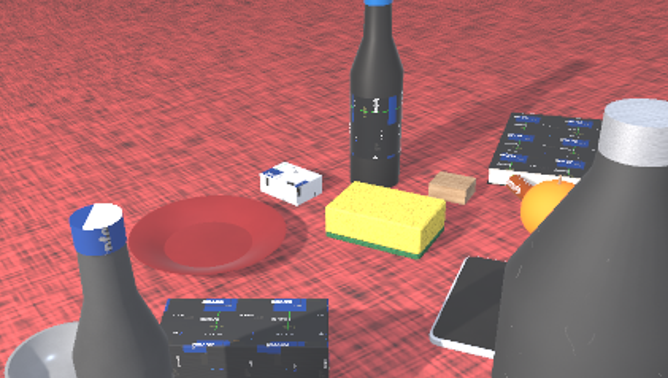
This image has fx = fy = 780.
Q: Identify the one closer to the camera: the box at <248, 354> or point <389, 48>.
A: point <389, 48>
B: the box at <248, 354>
A: B
Q: Identify the one closer to the camera: point <138, 248> or point <32, 78>.
A: point <138, 248>
B: point <32, 78>
A: A
Q: Identify the one closer to the camera: point <497, 270> or point <551, 26>.
A: point <497, 270>
B: point <551, 26>
A: A
Q: Identify the one closer to the camera: point <397, 27> or point <460, 291>.
A: point <397, 27>
B: point <460, 291>
A: B
Q: Report the point-to-point distance between point <460, 291> and the box at <248, 354>.
A: 9.8in
B: 4.6in
A: A
